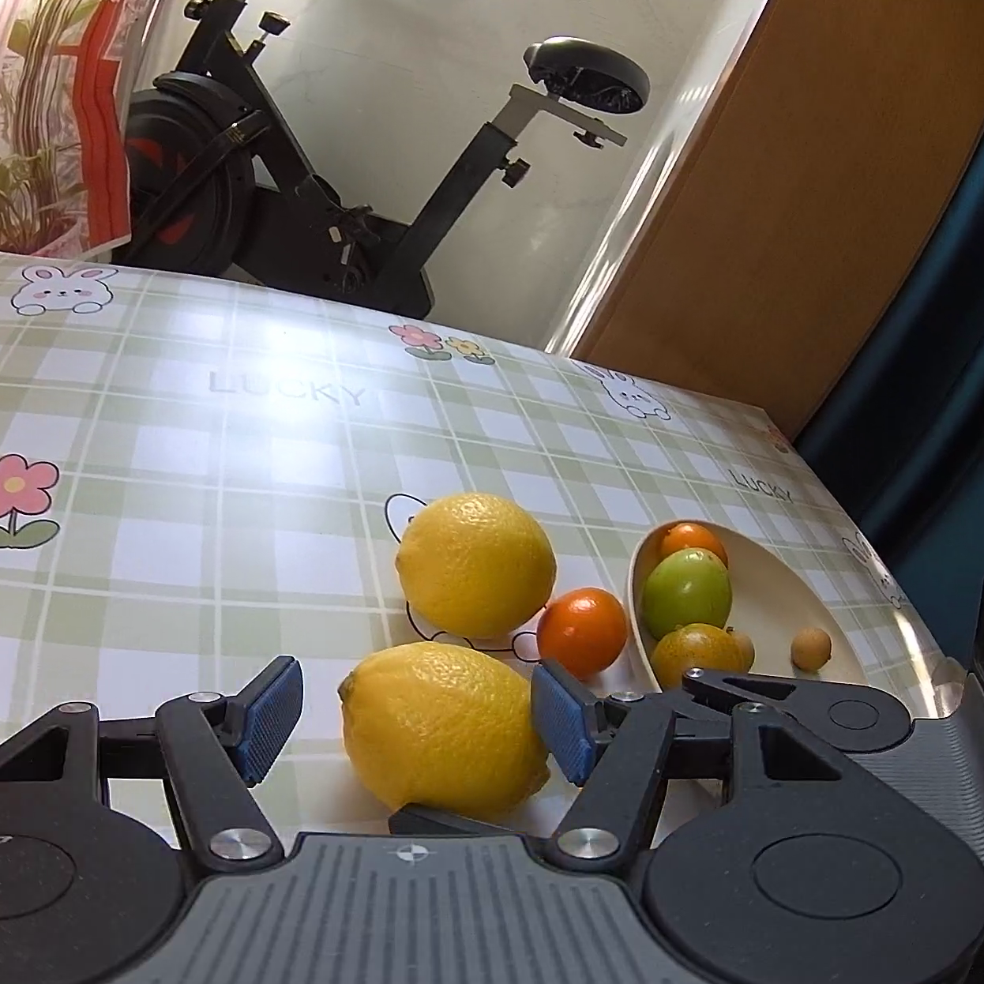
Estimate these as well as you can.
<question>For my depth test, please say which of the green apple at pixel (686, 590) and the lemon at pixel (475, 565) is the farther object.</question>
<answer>the green apple</answer>
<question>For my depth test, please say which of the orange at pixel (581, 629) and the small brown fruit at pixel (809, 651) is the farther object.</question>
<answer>the small brown fruit</answer>
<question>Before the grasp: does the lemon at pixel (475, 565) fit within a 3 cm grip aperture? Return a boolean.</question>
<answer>false</answer>
